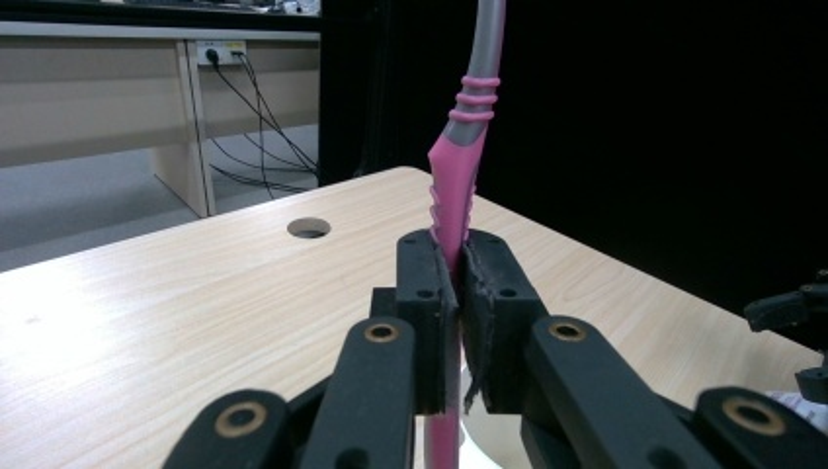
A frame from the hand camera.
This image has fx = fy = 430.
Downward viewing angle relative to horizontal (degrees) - 30 degrees
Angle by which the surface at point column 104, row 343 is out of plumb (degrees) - 90 degrees
